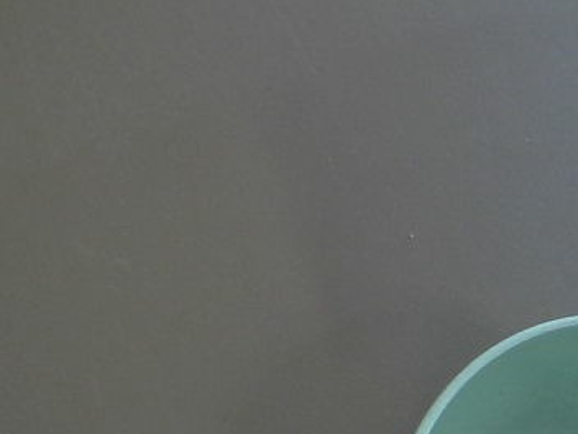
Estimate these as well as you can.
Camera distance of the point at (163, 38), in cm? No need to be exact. 29cm.
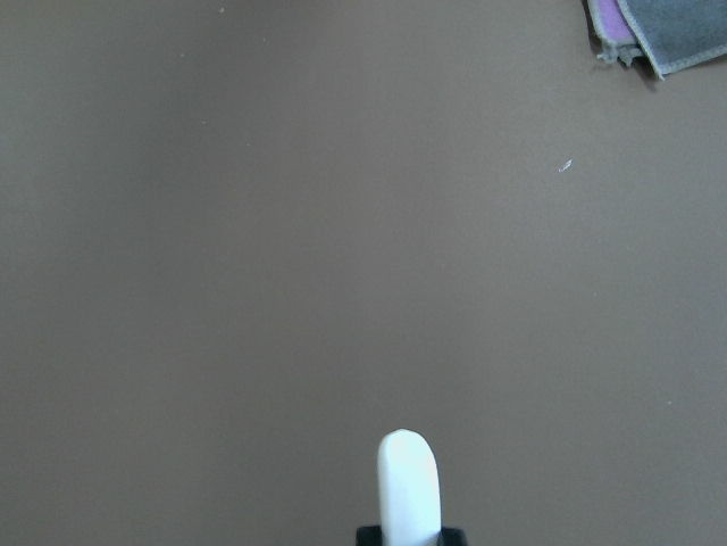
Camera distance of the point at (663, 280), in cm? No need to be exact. 29cm.
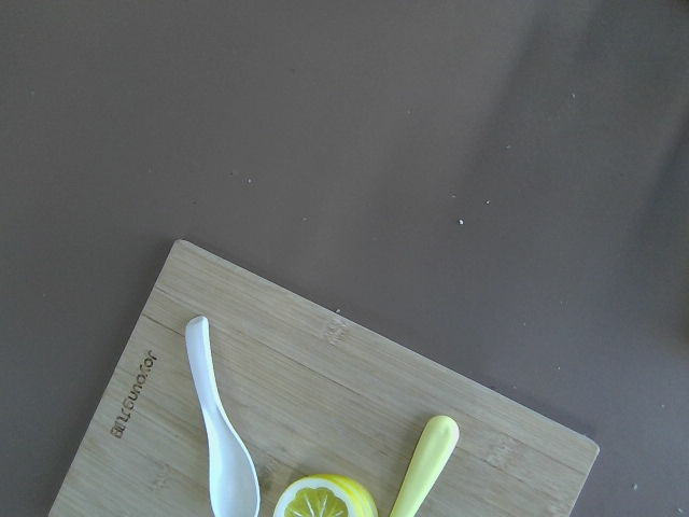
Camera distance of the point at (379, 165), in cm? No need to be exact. 37cm.
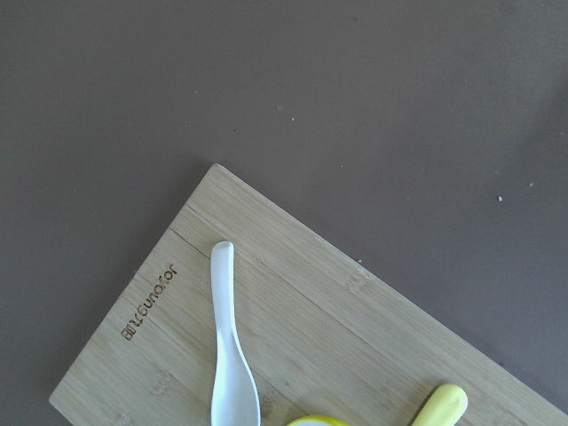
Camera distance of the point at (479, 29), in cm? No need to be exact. 31cm.
